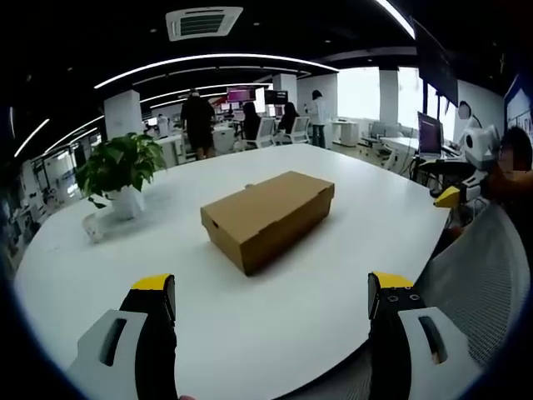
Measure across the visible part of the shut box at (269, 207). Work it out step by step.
True size ≈ 17.0 cm
Opposite edges: (253, 185), (294, 242)
Size in the image = √((294 − 253)² + (242 − 185)²) = 70 px
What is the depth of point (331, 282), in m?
0.288
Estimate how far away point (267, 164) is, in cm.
90.6
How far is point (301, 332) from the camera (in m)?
0.207
